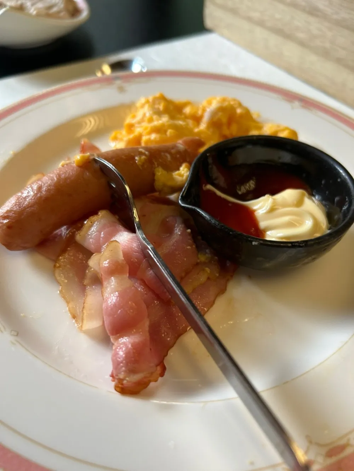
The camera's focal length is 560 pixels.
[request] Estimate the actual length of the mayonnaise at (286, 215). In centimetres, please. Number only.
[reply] 5.9
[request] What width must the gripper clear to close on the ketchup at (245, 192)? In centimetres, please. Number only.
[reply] 4.6
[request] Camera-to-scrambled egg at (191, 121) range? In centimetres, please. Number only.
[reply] 31.1
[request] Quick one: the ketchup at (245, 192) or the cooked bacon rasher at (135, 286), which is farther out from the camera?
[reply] ketchup
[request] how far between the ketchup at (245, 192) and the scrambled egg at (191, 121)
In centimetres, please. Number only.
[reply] 6.2
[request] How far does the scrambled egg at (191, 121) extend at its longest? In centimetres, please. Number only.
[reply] 10.0
